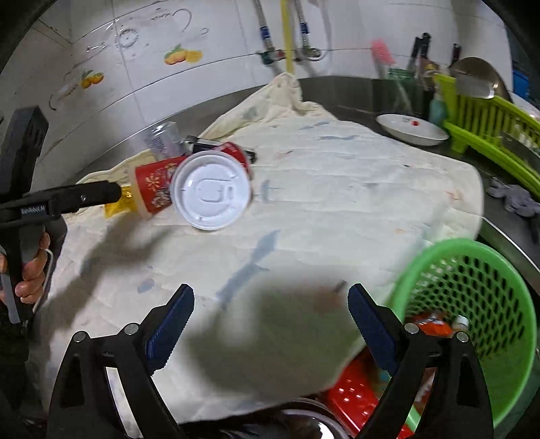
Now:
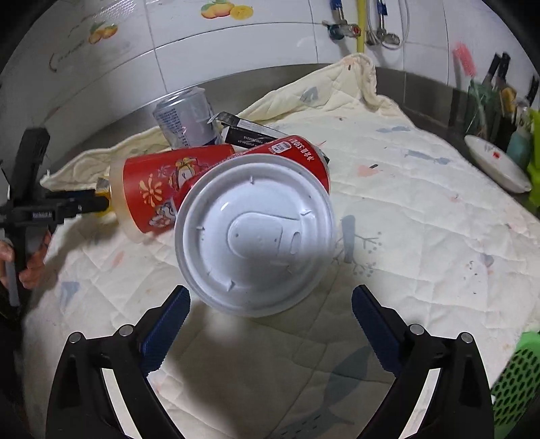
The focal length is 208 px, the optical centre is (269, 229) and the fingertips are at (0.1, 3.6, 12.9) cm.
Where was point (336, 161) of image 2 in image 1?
[263, 154]
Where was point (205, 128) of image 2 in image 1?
[179, 146]
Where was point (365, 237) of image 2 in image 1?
[274, 187]
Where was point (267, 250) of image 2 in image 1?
[216, 196]
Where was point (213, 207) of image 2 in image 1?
[187, 179]
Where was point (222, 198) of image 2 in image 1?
[190, 175]
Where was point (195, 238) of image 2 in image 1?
[180, 195]
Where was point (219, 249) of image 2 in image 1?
[192, 198]
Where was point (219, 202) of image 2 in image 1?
[189, 177]
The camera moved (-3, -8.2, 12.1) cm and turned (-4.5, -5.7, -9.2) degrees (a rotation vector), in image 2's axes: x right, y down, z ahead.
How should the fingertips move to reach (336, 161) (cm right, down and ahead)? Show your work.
Same point in image 1: (263, 154)
Lens distortion: too large to triangulate
Depth by eye ≈ 23.7 cm
Right of the camera ≈ 8.4 cm
Down from the camera ≈ -8.4 cm
From the fingertips = (right, down, depth) - fingertips = (8.4, -8.4, 23.7) - (0.1, 3.6, 12.9) = (8.3, -12.0, 10.8) cm
Would the fingertips close on that exact spot? no
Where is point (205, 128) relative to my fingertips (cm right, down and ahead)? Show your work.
Same point in image 1: (179, 146)
Lens distortion: too large to triangulate
Depth by eye ≈ 19.8 cm
Right of the camera ≈ -6.9 cm
Down from the camera ≈ -11.0 cm
From the fingertips = (right, down, depth) - fingertips = (-6.9, -11.0, 19.8) - (0.1, 3.6, 12.9) = (-7.0, -14.6, 6.9) cm
Would the fingertips close on that exact spot? no
